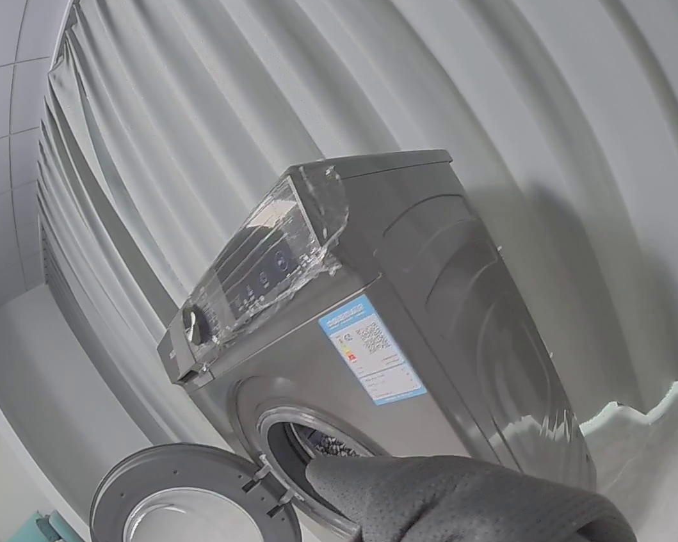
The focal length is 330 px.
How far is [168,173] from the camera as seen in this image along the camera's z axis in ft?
4.40

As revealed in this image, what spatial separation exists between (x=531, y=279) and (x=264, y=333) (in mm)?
624

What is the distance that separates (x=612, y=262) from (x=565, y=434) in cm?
39.4

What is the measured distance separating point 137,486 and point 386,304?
2.068ft

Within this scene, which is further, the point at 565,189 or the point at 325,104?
the point at 325,104

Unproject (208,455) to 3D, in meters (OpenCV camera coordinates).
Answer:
(-0.270, 0.346, 0.580)

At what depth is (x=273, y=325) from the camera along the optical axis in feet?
1.25

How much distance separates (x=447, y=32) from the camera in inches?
25.76

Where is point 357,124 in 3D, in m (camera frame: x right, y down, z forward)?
(0.039, -0.378, 0.848)

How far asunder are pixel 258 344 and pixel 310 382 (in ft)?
0.27

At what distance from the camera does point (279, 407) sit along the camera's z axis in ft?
1.56

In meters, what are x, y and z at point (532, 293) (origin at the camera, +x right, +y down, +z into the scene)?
(0.452, 0.040, 0.702)

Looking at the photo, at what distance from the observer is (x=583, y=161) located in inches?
23.15

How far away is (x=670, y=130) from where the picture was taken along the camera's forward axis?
436mm

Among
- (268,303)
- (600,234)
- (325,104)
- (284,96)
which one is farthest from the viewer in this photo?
(284,96)

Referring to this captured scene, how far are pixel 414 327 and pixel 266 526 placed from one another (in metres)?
0.58

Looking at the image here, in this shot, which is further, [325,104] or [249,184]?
[249,184]

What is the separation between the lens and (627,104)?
1.622 ft

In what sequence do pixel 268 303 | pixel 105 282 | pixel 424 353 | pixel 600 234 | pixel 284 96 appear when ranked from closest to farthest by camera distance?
pixel 424 353, pixel 268 303, pixel 600 234, pixel 284 96, pixel 105 282

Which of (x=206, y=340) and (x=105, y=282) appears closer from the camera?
(x=206, y=340)

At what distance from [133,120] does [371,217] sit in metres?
1.52

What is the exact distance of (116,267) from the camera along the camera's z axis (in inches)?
65.75

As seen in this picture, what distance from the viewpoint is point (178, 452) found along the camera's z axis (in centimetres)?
56.6
